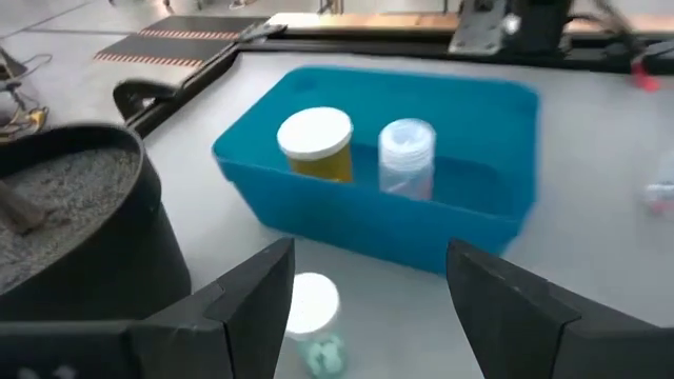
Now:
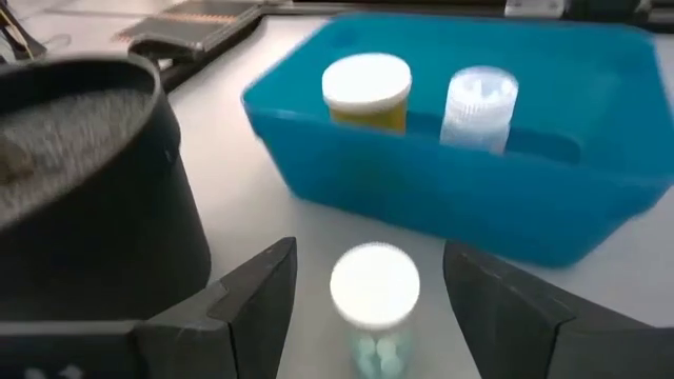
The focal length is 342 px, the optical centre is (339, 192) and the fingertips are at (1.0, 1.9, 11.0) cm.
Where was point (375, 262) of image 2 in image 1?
[308, 286]
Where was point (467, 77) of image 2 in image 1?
[395, 130]
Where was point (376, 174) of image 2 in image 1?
[323, 209]
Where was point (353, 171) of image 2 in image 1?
[306, 207]
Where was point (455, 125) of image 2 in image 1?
[388, 168]
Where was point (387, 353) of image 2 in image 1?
[330, 354]
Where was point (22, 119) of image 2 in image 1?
[30, 177]
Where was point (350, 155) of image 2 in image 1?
[302, 195]
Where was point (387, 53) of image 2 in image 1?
[331, 107]
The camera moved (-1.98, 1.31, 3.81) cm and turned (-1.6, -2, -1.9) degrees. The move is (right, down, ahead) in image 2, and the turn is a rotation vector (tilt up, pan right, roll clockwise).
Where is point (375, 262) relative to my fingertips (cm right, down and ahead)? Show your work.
Match in image 1: (308, 286)
Lens distortion: small
Without the rotation = (308, 286) rotated by (1.6, 2, 1.9) degrees = (317, 275)
Shift in x = 317 - 375 = -58 px
Pixels from centre = 317 - 339 = -22 px
Depth = (focal length · move right - pixels from centre · move ahead) / shift = (342 · (-1.98) - (-22) · 3.81) / (-58) = (-677.16 - (-83.82)) / (-58) = -593.34 / (-58) = 10.2 cm
Right of the camera = (x - centre x) · depth / focal length = (375 - 339) · 10.2 / 342 = 1.1 cm
Down from the camera = (y - centre y) · depth / focal length = (262 - 192) · 10.2 / 342 = 2.1 cm
Offset = (right, down, depth) - fingertips = (1.1, 2.1, 10.2) - (1.0, 1.9, 11.0) = (0.1, 0.2, -0.8) cm
Between the fingers? yes
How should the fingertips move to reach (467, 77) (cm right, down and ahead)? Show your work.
Match in image 1: (395, 130)
Lens distortion: small
Without the rotation = (395, 130) rotated by (1.6, 2, 1.9) degrees = (410, 122)
Shift in x = 410 - 467 = -57 px
Pixels from centre = 410 - 339 = 71 px
Depth = (focal length · move right - pixels from centre · move ahead) / shift = (342 · (-1.98) - 71 · 3.81) / (-57) = (-677.16 - 270.51) / (-57) = -947.67 / (-57) = 16.6 cm
Right of the camera = (x - centre x) · depth / focal length = (467 - 339) · 16.6 / 342 = 6.2 cm
Down from the camera = (y - centre y) · depth / focal length = (77 - 192) · 16.6 / 342 = -5.6 cm
Offset = (right, down, depth) - fingertips = (6.2, -5.6, 16.6) - (1.0, 1.9, 11.0) = (5.2, -7.5, 5.6) cm
Between the fingers? no
